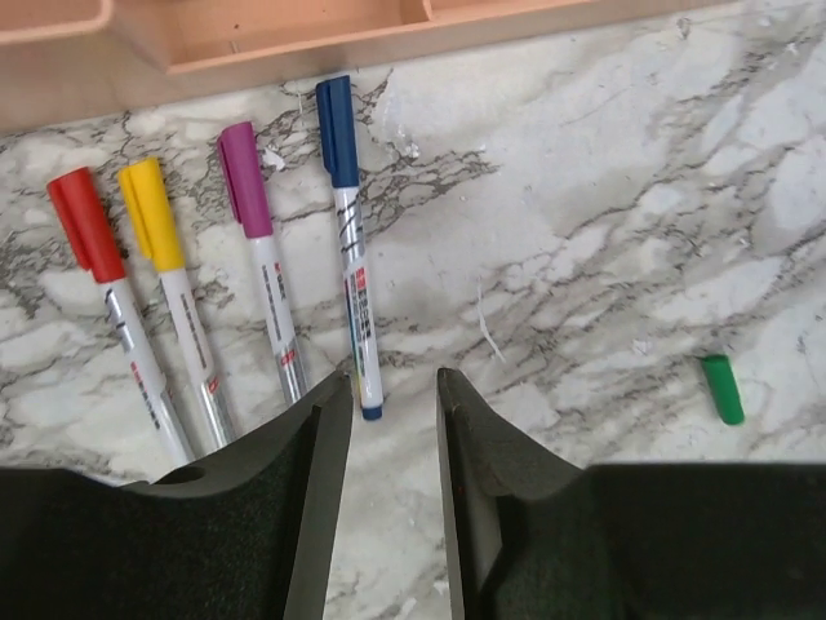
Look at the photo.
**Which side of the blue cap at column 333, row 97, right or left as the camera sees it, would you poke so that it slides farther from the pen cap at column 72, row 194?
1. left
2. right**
1

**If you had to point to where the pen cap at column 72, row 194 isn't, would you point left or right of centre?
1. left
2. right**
2

